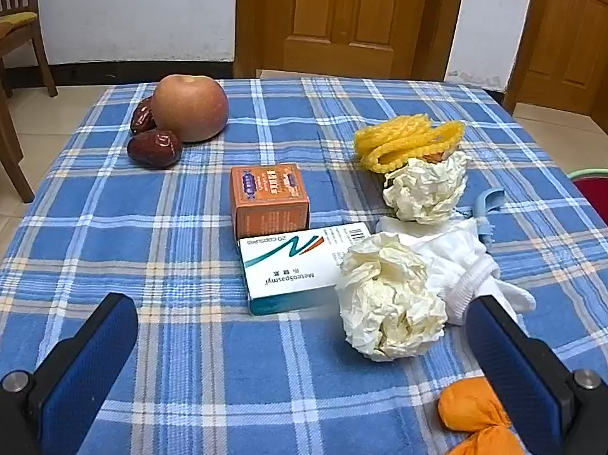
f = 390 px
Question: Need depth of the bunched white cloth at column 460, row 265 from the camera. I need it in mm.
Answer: 227 mm

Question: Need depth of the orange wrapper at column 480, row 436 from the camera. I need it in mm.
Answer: 158 mm

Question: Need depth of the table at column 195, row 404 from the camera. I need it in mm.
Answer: 178 mm

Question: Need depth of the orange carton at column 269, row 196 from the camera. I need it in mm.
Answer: 249 mm

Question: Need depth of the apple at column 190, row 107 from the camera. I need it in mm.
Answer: 343 mm

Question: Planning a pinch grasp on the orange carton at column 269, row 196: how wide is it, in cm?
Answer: 5.0 cm

